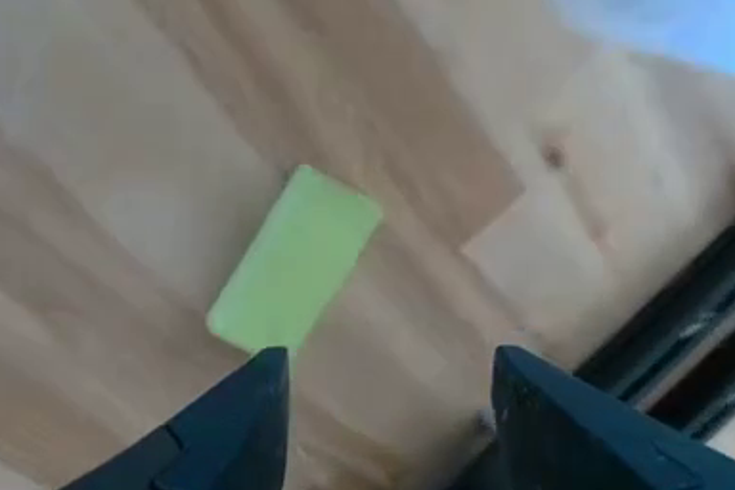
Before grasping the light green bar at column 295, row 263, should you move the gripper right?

no

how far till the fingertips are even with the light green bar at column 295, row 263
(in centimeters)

roughly 9.1 centimeters

